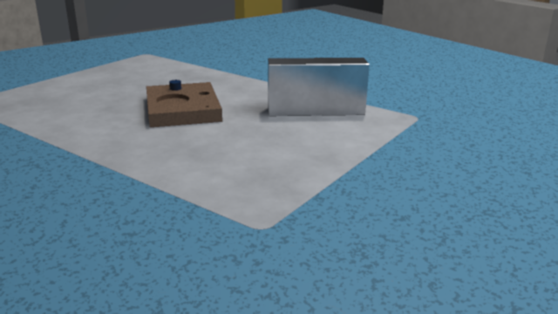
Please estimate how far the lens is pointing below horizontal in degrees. 25
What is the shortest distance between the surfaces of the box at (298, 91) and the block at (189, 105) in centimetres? 7.1
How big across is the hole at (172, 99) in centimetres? 5.0
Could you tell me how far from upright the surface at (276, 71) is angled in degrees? 0
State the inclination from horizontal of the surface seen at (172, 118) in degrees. 90
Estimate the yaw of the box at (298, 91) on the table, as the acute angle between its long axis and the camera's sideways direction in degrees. 3
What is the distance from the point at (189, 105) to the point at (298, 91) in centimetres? 16.3
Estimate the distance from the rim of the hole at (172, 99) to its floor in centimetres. 0.7
